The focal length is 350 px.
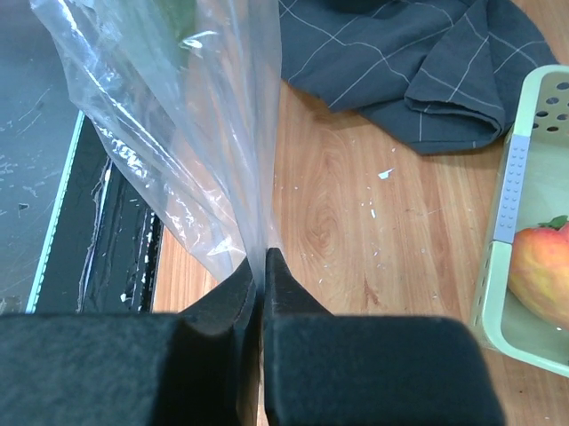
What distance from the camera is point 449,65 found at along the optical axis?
1.059 feet

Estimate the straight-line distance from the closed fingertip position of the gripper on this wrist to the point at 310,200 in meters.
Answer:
0.20

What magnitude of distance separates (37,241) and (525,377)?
477mm

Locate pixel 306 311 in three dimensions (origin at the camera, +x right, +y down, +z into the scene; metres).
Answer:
(0.006, 0.024, 0.080)

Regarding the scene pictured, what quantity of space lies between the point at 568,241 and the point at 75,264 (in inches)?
16.75

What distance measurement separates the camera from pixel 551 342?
0.843ft

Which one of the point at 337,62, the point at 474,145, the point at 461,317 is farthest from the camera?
the point at 337,62

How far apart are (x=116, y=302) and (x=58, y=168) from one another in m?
0.19

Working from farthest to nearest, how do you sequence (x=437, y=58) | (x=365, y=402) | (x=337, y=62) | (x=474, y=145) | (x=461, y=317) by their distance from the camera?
1. (x=337, y=62)
2. (x=437, y=58)
3. (x=474, y=145)
4. (x=461, y=317)
5. (x=365, y=402)

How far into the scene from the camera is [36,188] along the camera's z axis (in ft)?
1.34

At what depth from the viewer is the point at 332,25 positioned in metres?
0.39

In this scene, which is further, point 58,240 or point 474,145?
point 58,240

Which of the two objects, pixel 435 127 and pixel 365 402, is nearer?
pixel 365 402

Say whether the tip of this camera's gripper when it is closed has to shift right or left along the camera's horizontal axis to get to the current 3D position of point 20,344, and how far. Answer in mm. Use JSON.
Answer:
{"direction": "left", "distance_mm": 18}

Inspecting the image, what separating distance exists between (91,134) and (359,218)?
0.34 meters

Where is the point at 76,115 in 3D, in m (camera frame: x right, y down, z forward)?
(-0.263, -0.122, 0.440)

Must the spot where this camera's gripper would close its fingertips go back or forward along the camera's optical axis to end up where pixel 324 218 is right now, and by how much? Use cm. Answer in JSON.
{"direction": "forward", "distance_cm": 18.0}

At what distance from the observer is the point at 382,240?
0.31 m

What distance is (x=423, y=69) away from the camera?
32.1 cm

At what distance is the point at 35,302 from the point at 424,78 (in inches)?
17.48

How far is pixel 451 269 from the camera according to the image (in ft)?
0.95

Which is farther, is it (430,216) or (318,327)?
(430,216)

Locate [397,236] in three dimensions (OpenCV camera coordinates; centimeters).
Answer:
(10.4, 2.3, 31.0)

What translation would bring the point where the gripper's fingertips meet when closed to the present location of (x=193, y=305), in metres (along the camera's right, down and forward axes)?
(-0.015, 0.004, -0.064)

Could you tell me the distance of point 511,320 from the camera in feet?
0.88

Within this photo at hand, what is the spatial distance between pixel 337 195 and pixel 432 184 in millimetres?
88

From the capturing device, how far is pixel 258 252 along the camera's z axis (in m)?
0.13
